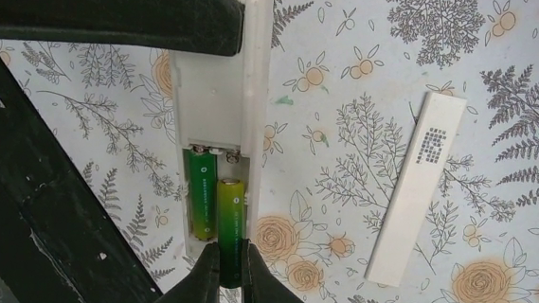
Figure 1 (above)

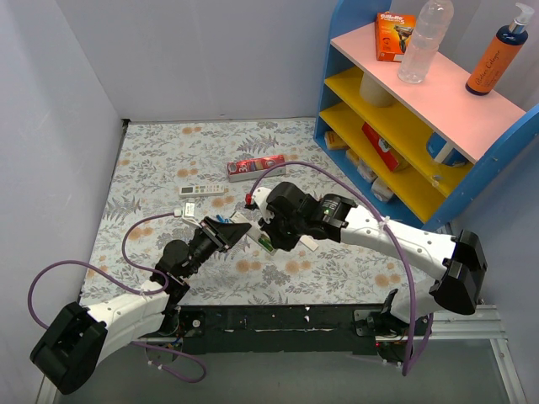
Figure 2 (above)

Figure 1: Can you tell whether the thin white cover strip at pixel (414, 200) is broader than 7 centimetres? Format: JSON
{"answer": false}
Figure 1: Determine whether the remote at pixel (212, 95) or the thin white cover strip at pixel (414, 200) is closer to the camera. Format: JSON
{"answer": "remote"}
